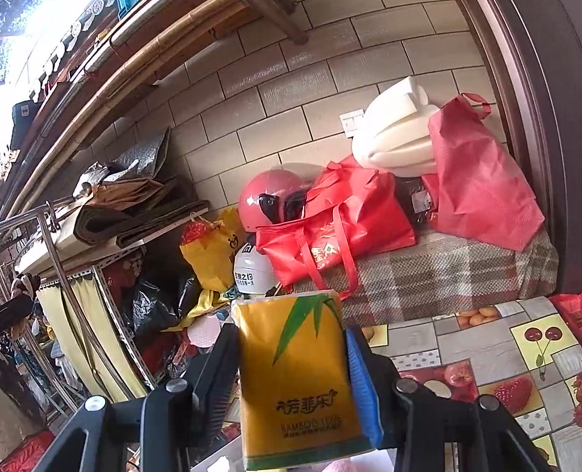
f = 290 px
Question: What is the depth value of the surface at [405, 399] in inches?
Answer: 2.7 inches

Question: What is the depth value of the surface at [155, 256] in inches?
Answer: 46.0 inches

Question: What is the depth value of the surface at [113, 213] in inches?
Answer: 31.3 inches

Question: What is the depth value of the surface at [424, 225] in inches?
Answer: 29.6 inches

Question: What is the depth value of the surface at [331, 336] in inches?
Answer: 4.4 inches

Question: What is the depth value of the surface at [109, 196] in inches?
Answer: 31.9 inches

